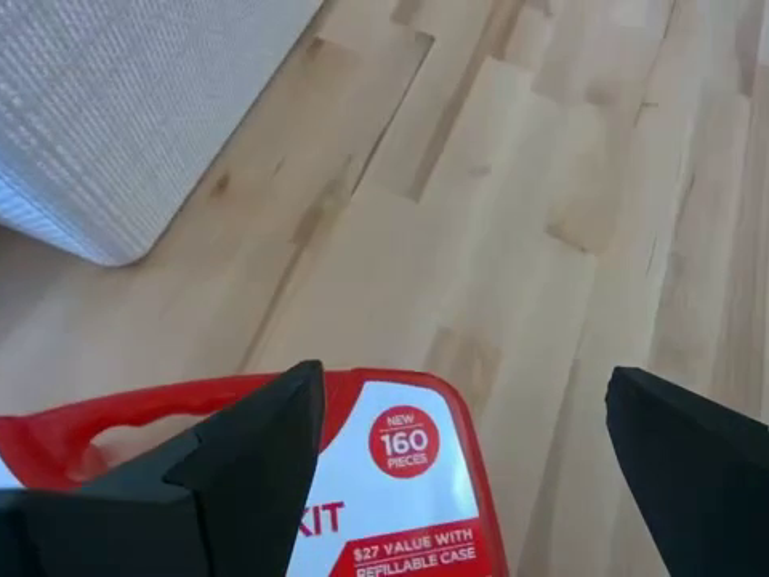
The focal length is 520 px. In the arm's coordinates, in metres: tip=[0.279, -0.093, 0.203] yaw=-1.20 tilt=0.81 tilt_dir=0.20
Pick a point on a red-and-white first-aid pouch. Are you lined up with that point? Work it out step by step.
Red-and-white first-aid pouch: at (385, 457)
Spot straight below the gripper: (390, 465)
Gap right in the picture ≈ -0.002 m
Gap up in the picture ≈ 0.004 m
Picture right, in the arm's axes = (cos(yaw), sin(yaw)) = (cos(-1.20), sin(-1.20)) = (0.362, -0.932)
Picture up, in the arm's axes = (-sin(yaw), cos(yaw)) = (0.932, 0.362)
Move = gap right × picture right + gap up × picture up = -0.002 × (0.362, -0.932) + 0.004 × (0.932, 0.362) = (0.003, 0.003) m
Goal = tip + move = (0.279, -0.093) + (0.003, 0.003) = (0.282, -0.090) m
Distance to move = √(0.003² + 0.003²) = 0.004 m
Lined up (within 0.02 m)? 0.004 < 0.02, so yes
